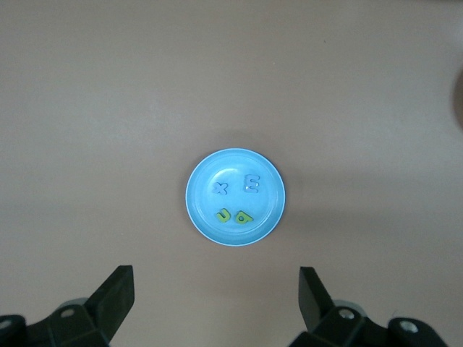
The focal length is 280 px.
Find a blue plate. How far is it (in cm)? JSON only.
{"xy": [235, 188], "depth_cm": 58.2}
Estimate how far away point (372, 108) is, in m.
0.572
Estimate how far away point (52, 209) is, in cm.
58.9
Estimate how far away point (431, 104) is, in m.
0.572
